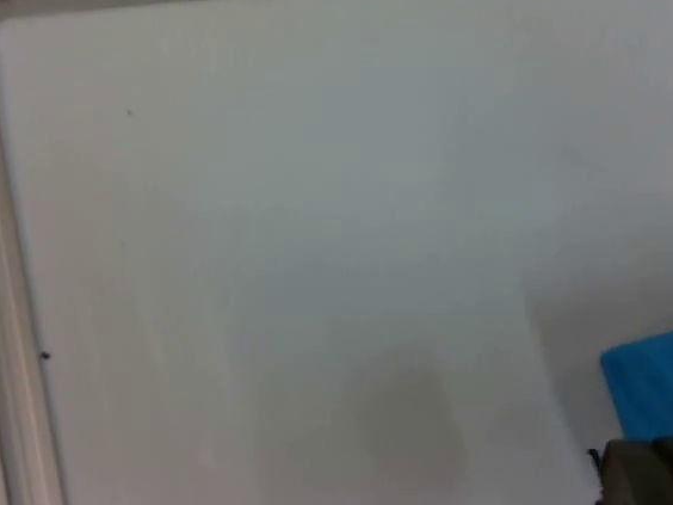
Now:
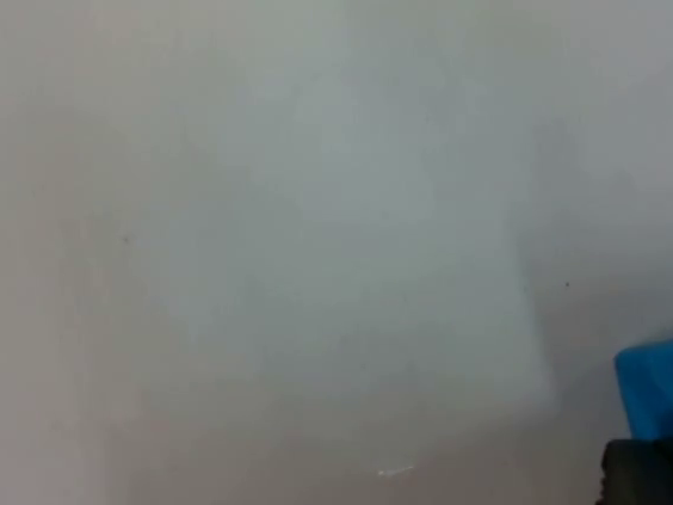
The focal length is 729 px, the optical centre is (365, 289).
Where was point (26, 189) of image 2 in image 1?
[372, 225]
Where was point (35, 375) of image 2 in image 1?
[377, 341]
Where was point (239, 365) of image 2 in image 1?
[497, 347]
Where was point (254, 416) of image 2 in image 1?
[508, 381]
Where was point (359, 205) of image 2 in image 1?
[575, 245]
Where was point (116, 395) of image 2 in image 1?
[423, 359]
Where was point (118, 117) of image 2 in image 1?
[425, 182]
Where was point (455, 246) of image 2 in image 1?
[640, 277]
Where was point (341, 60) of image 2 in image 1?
[563, 147]
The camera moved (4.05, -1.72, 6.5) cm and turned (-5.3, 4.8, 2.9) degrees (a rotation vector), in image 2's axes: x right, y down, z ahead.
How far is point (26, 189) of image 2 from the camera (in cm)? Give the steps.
Match in image 1: (372, 225)
Lens distortion: small
With the camera's turn undone = (372, 225) rotated by (5.3, -4.8, -2.9) degrees = (305, 157)
Shift in x = 305 - 26 = 279 px
Pixels from centre = 305 - 365 = -60 px
Depth = (focal length × move right - pixels from centre × move ahead) / shift = (729 × 4.05 - (-60) × 6.5) / 279 = (2952.45 - (-390)) / 279 = 3342.45 / 279 = 12.0 cm
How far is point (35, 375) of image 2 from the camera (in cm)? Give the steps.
Match in image 1: (377, 341)
Lens distortion: small
With the camera's turn undone = (377, 341) rotated by (5.3, -4.8, -2.9) degrees = (317, 274)
Shift in x = 317 - 35 = 282 px
Pixels from centre = 317 - 365 = -48 px
Depth = (focal length × move right - pixels from centre × move ahead) / shift = (729 × 4.05 - (-48) × 6.5) / 282 = (2952.45 - (-312)) / 282 = 3264.45 / 282 = 11.6 cm
